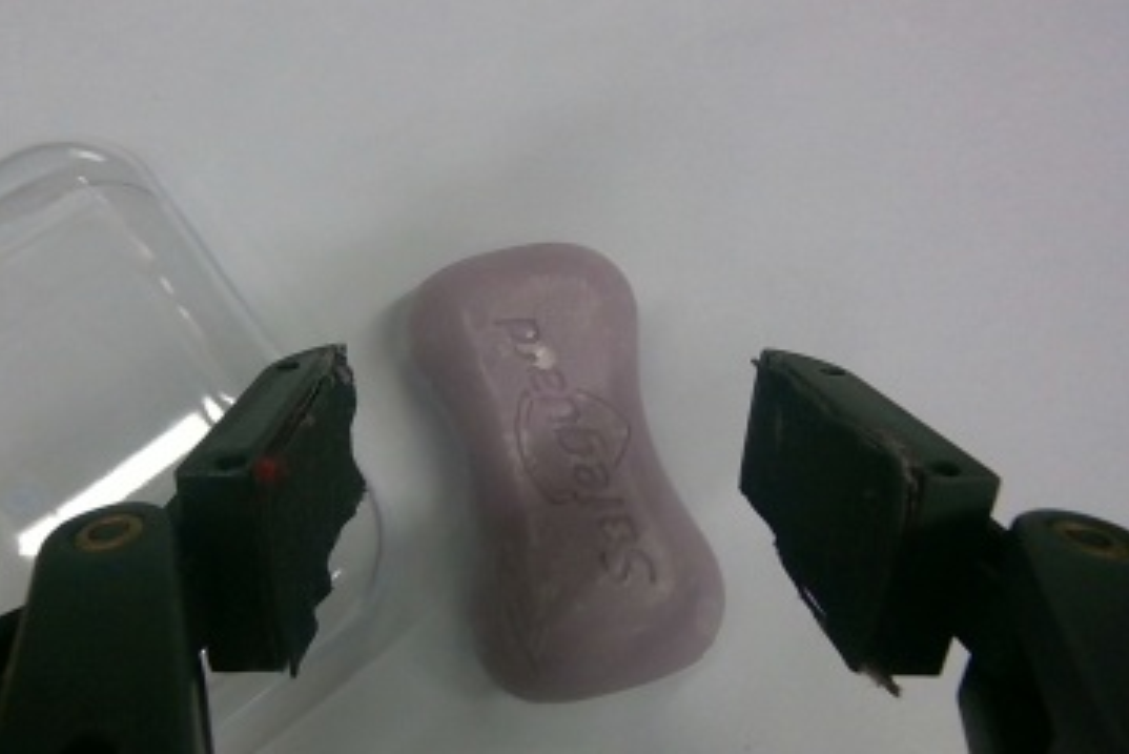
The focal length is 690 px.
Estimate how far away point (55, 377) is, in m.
0.160
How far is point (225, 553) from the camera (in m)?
0.072
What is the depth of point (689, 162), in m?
0.187
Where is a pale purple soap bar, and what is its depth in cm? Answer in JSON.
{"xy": [597, 600], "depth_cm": 12.4}
